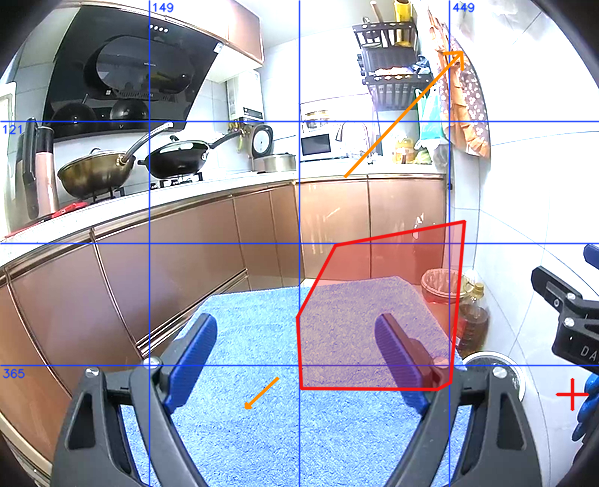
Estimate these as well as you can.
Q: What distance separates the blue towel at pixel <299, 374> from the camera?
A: 35.1 centimeters
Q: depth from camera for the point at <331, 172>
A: 128.2 centimeters
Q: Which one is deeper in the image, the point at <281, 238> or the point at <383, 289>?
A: the point at <281, 238>
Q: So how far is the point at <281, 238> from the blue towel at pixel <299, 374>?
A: 96.3 centimeters
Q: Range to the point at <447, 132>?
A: 73.5 centimeters
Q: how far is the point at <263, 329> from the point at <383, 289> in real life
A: 32.5 centimeters
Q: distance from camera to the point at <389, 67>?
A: 95.4 centimeters
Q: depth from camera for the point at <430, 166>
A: 102.2 centimeters
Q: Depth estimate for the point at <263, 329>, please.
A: 48.7 centimeters
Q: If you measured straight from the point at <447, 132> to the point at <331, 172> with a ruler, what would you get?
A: 70.8 centimeters
